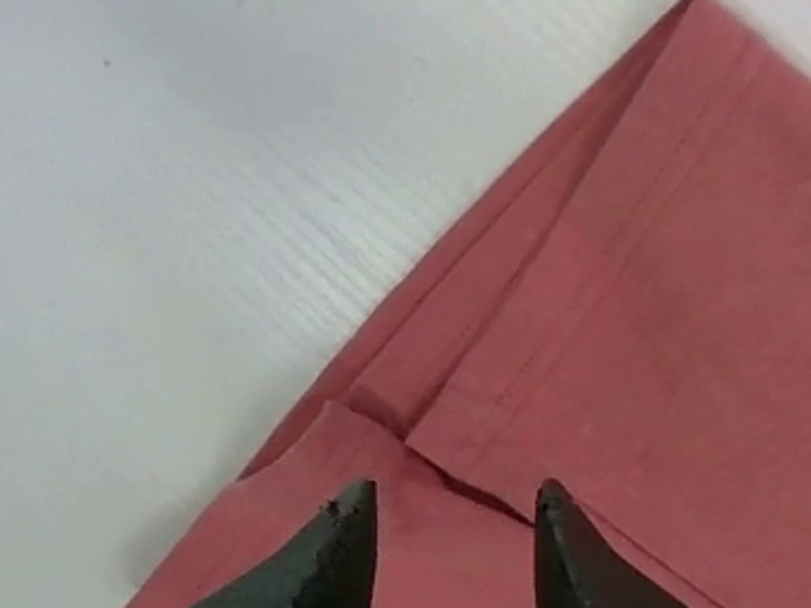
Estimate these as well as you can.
- Does reaching the cloth located at <708, 314> mean moving the hand left or right?
= right
- What's the distance from my viewpoint to the cloth located at <708, 314>? Use inches. Number only.
= 9.7
